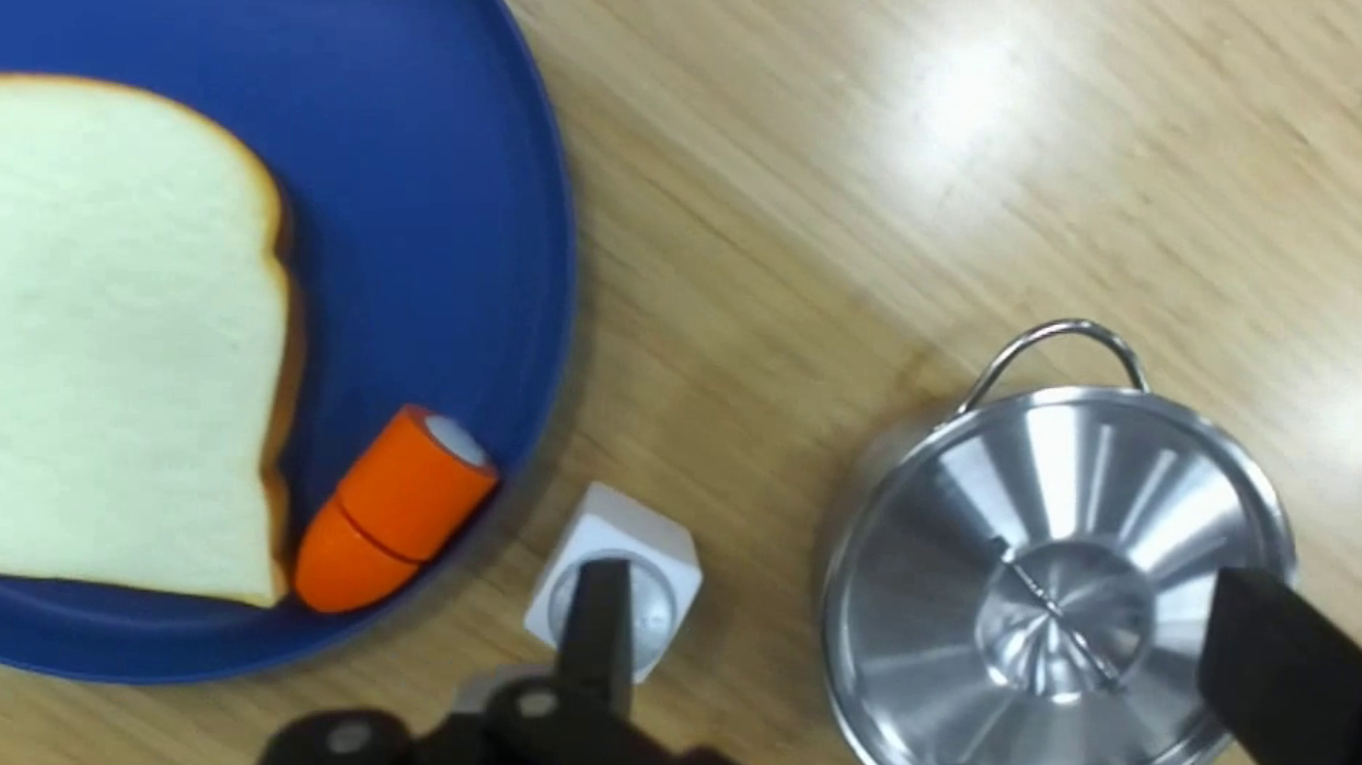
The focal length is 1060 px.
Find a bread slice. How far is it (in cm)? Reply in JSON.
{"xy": [84, 292], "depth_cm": 27.9}
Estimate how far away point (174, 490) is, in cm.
29.2
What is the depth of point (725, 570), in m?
0.331
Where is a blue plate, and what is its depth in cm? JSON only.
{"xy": [347, 51], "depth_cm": 29.1}
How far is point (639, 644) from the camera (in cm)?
26.4
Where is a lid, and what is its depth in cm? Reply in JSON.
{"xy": [1047, 534], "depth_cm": 27.1}
